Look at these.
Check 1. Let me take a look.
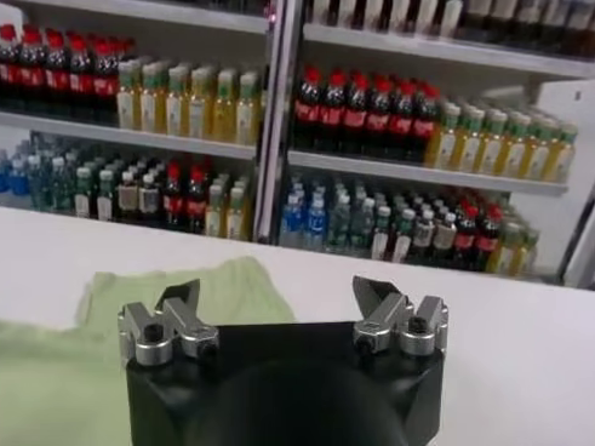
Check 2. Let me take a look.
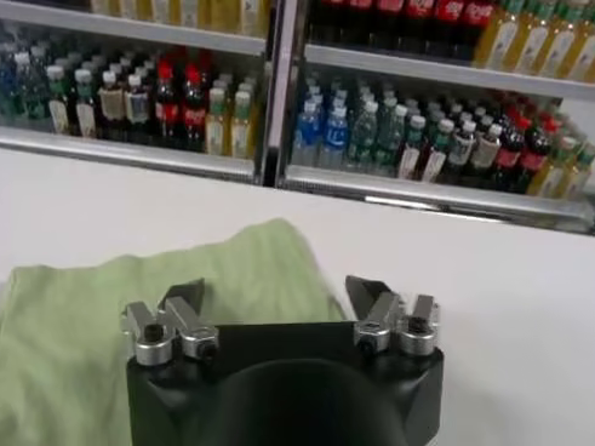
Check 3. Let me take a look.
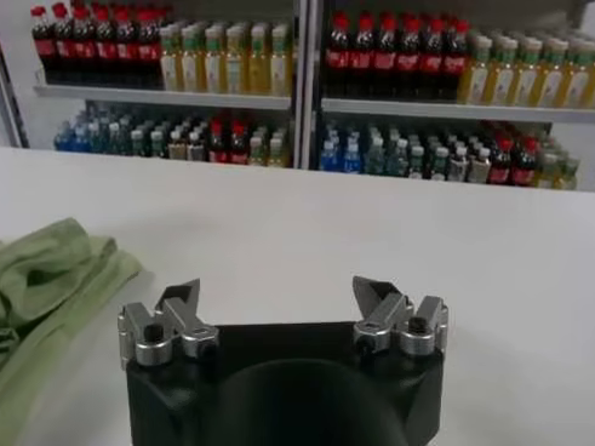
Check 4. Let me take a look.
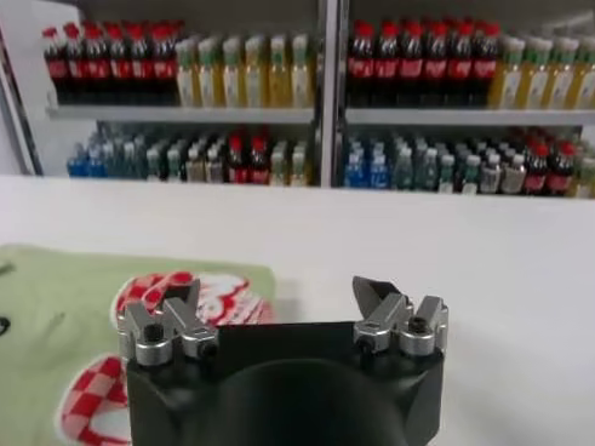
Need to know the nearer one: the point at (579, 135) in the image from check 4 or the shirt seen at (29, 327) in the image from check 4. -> The nearer one is the shirt seen at (29, 327) in the image from check 4.
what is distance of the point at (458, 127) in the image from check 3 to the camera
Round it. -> It's roughly 1.5 metres from the lens.
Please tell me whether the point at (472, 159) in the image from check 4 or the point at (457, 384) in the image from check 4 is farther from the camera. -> The farther one is the point at (472, 159) in the image from check 4.
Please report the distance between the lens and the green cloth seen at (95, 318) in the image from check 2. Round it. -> 0.2 metres from the camera.
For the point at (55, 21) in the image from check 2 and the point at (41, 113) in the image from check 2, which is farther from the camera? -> The point at (41, 113) in the image from check 2 is farther.
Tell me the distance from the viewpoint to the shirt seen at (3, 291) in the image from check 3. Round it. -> Roughly 0.3 metres from the viewpoint.
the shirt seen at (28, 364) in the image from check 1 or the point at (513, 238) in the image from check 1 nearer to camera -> The shirt seen at (28, 364) in the image from check 1 is nearer the lens.
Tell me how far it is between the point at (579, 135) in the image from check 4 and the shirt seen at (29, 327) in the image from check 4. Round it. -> About 1.8 metres apart.
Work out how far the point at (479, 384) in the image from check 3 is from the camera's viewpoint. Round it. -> 0.3 metres.
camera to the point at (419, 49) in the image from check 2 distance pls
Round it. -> The point at (419, 49) in the image from check 2 sits about 1.0 metres away.
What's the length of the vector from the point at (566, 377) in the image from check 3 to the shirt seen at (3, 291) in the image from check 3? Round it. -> Close to 0.4 metres.
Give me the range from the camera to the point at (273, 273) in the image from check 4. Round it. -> It's 0.4 metres away.
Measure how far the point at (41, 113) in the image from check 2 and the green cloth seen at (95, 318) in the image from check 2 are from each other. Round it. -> It's about 1.1 metres.
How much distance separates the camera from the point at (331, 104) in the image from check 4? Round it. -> Maybe 1.1 metres.
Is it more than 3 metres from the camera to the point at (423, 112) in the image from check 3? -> No.
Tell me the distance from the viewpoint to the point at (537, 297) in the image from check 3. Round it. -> I'd estimate 0.4 metres.
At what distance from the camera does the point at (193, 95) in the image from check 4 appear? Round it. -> Close to 1.3 metres.
